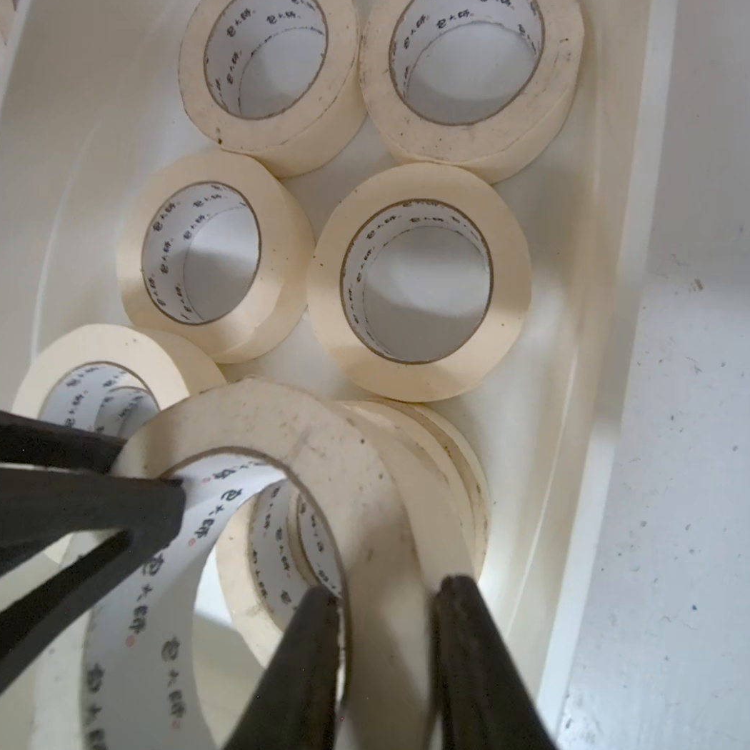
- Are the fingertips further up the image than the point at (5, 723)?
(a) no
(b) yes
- (b)
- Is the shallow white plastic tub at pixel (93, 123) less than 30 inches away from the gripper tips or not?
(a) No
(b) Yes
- (b)
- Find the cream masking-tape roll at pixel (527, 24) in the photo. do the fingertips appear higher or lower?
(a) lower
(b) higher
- (a)
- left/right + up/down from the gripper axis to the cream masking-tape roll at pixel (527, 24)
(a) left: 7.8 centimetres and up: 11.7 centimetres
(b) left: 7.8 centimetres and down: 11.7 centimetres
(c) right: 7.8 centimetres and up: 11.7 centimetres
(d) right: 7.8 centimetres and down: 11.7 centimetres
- (c)
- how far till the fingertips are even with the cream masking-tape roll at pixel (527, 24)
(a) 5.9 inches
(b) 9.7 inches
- (b)
